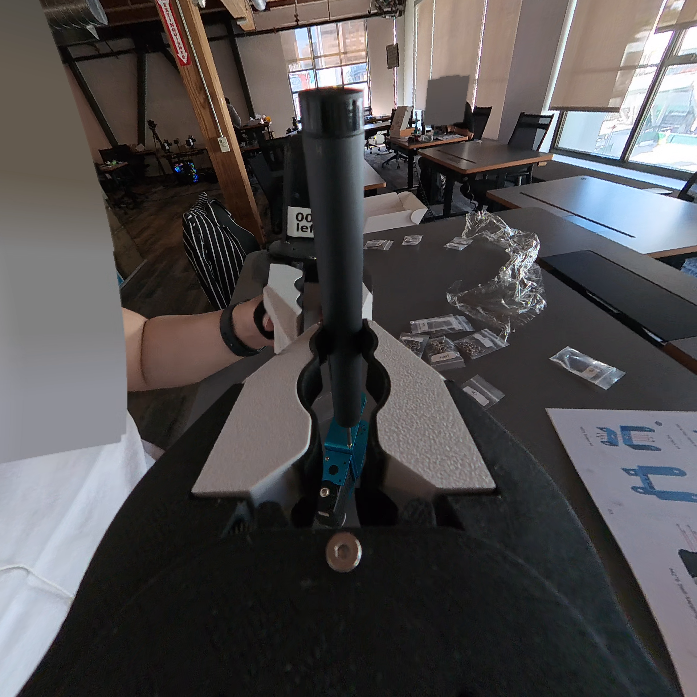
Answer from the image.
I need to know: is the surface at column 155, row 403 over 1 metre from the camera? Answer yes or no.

Yes.

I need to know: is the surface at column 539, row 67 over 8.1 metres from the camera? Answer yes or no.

No.

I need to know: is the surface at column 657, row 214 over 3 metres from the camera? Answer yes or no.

No.

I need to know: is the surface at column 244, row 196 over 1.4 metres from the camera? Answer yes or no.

Yes.

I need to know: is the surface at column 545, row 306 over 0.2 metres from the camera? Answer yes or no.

Yes.

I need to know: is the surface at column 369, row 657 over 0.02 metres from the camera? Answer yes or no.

Yes.

